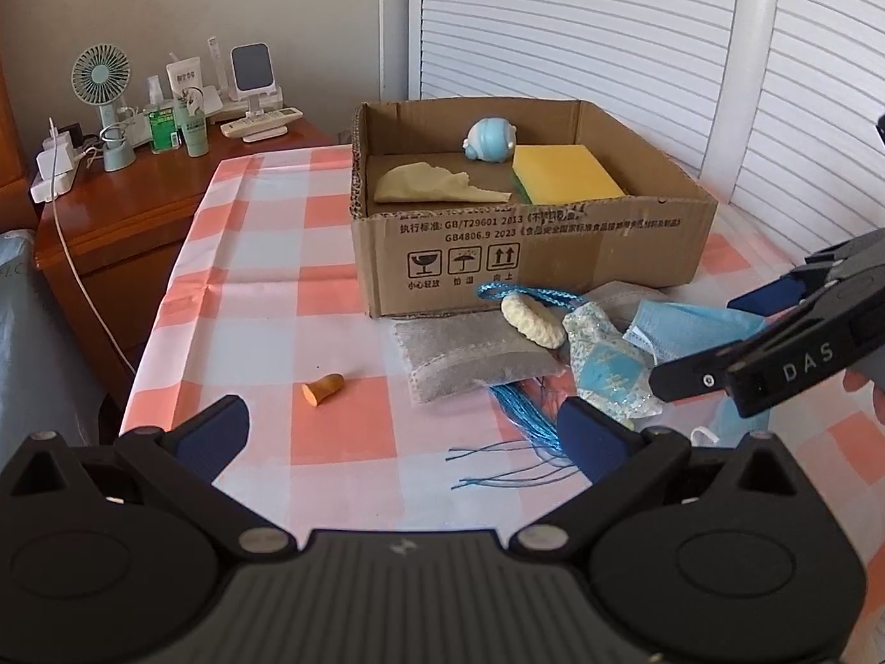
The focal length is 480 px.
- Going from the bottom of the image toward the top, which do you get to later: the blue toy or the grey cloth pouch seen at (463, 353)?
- The blue toy.
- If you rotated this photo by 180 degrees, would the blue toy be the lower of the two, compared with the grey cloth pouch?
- Yes.
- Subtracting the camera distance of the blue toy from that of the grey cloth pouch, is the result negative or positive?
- Negative.
